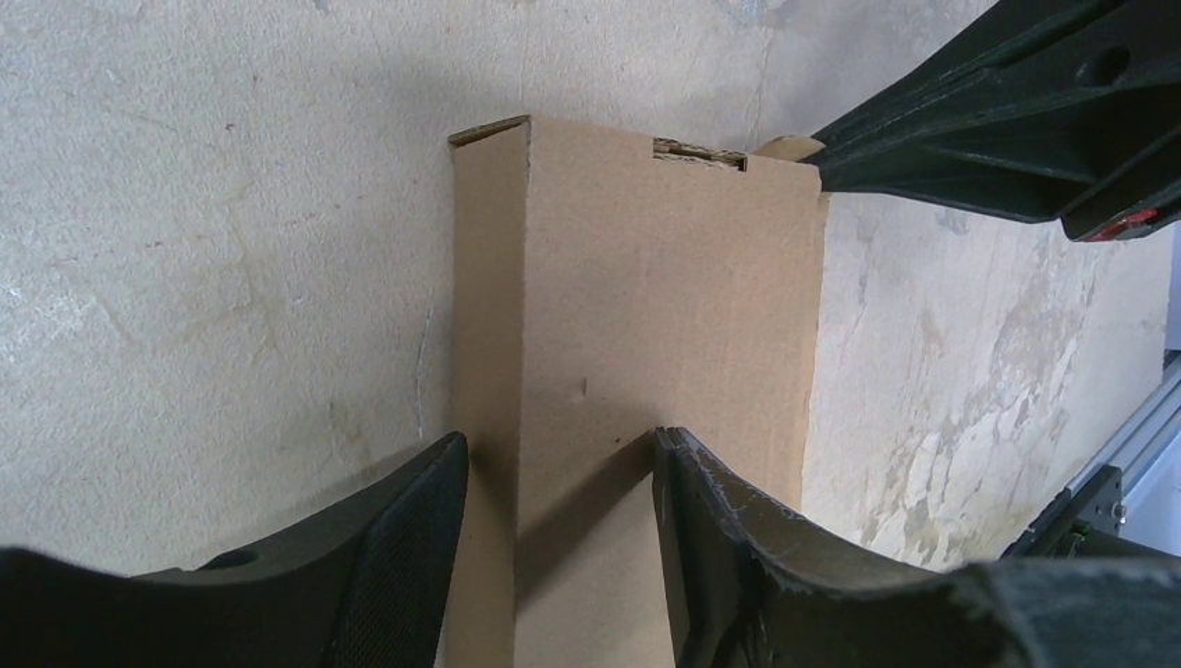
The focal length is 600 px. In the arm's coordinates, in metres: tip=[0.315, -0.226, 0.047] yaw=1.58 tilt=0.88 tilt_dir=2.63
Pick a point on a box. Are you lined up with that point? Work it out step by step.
Box: pixel (641, 240)
Going straight down, the gripper lands at: (567, 437)
Gap right in the picture ~ 0.009 m
Gap up in the picture ~ 0.048 m
Picture right, in the arm's axes = (cos(yaw), sin(yaw)) = (cos(1.58), sin(1.58)) = (-0.009, 1.000)
Picture up, in the arm's axes = (-sin(yaw), cos(yaw)) = (-1.000, -0.009)
Move = gap right * picture right + gap up * picture up = 0.009 * (-0.009, 1.000) + 0.048 * (-1.000, -0.009) = (-0.048, 0.009) m
New position = tip + move = (0.315, -0.226) + (-0.048, 0.009) = (0.267, -0.217) m
Length of the move = sqrt((-0.048)**2 + 0.009**2) = 0.049 m
Lined up (within 0.02 m)? 0.049 >= 0.02, so no
